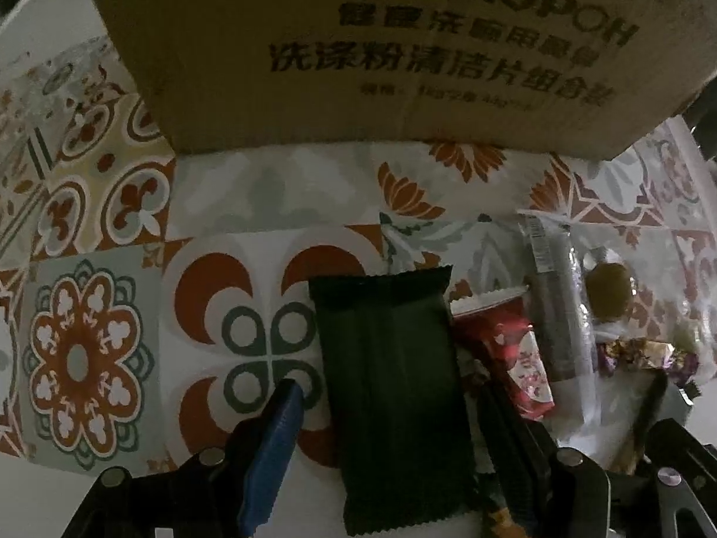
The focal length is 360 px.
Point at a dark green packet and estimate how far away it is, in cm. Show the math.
Pixel: (395, 396)
Endpoints: (330, 407), (462, 391)
Size in pixels = sqrt((462 - 330)^2 + (407 - 391)^2) = 133 px
Actual size: about 4.6 cm
Distance from the camera = focal length * actual size / size in pixels = 360 * 4.6 / 133 = 12.5 cm
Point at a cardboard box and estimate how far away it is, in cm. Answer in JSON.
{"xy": [395, 13], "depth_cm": 8.1}
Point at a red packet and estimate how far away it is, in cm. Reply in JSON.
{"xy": [519, 361], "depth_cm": 11.9}
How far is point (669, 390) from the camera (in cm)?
13.6
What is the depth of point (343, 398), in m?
0.119
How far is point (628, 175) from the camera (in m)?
0.177
